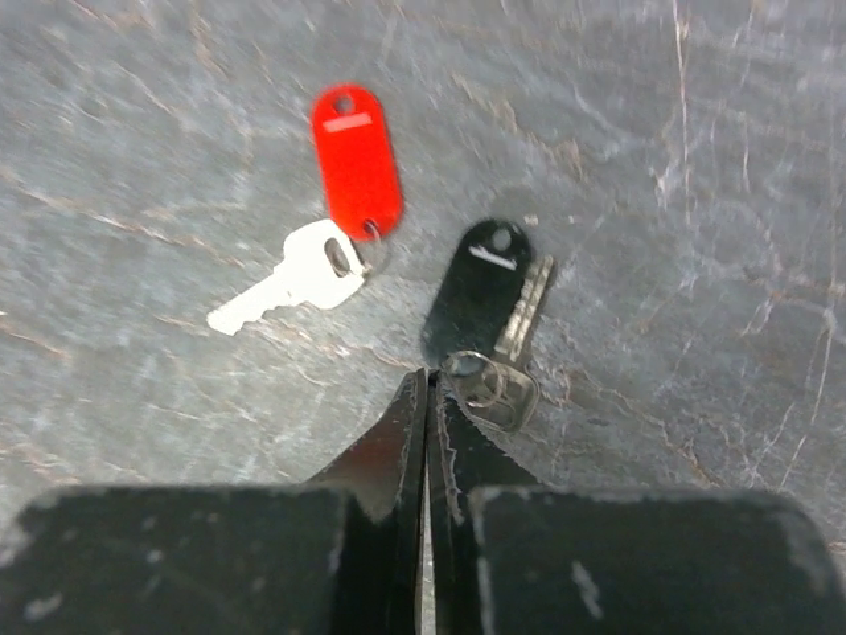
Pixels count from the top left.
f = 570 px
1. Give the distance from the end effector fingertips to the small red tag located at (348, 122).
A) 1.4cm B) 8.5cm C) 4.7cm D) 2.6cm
B
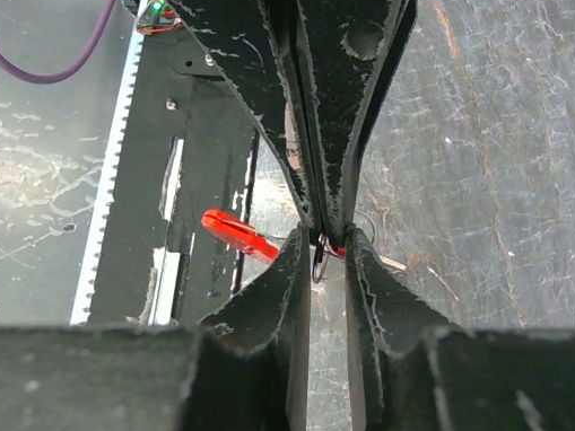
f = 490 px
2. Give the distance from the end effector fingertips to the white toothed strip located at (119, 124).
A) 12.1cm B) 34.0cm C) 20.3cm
B
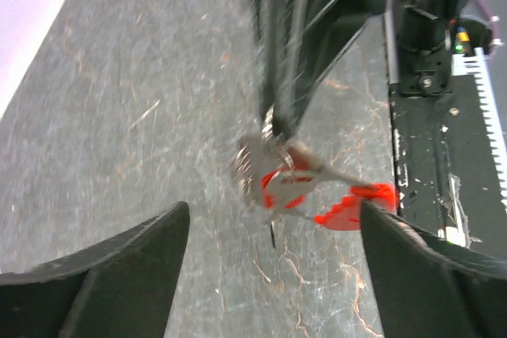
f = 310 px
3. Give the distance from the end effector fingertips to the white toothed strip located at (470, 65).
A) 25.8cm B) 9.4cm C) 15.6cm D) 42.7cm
D
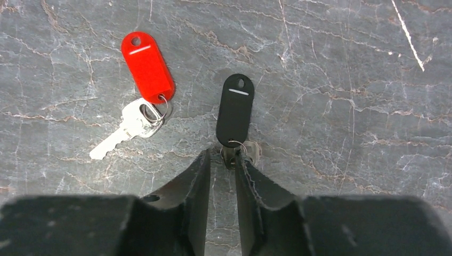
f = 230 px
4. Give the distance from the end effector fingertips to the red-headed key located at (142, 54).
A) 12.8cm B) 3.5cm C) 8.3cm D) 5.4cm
C
